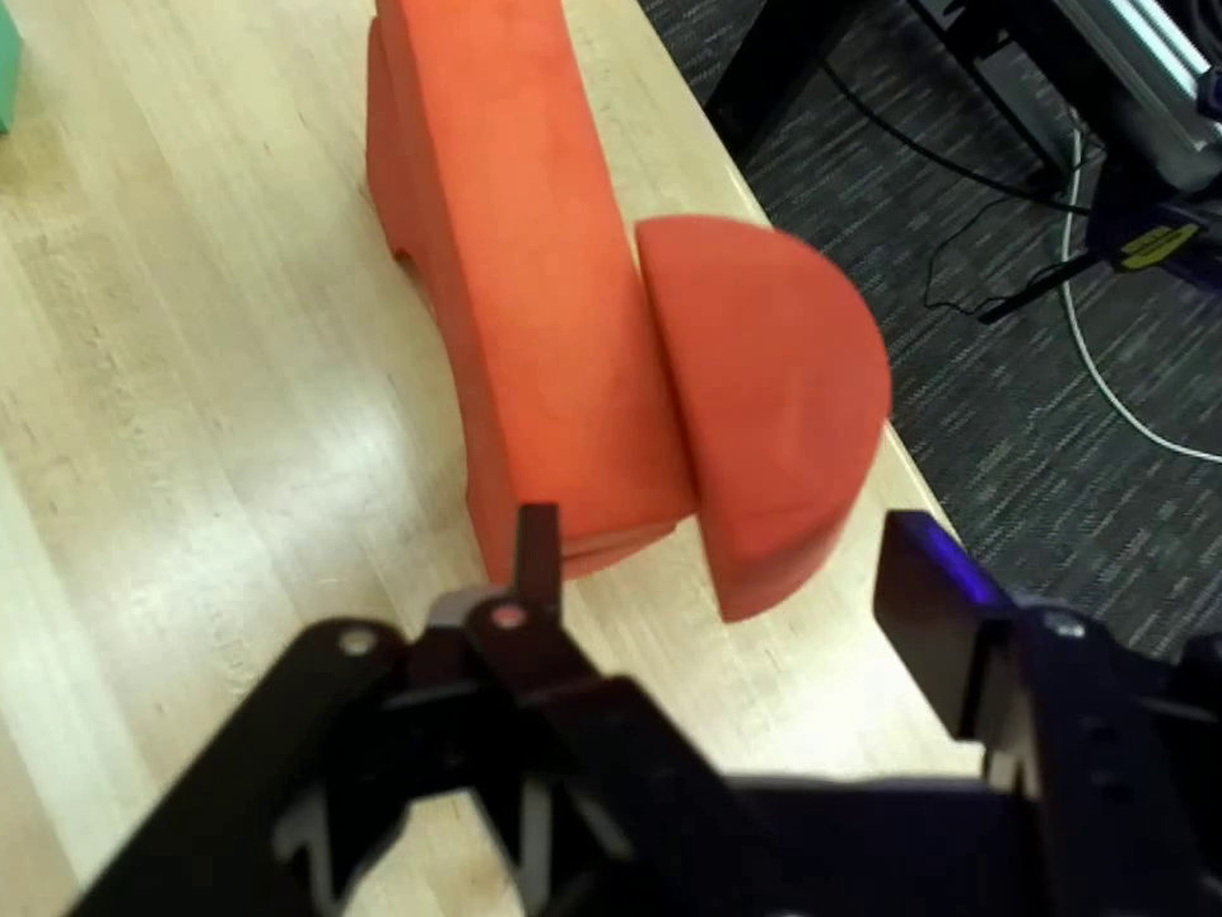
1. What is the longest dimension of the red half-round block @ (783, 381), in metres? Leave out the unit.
0.075
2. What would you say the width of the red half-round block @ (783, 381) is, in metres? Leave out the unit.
0.043
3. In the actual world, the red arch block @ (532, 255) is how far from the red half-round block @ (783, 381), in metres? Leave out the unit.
0.058
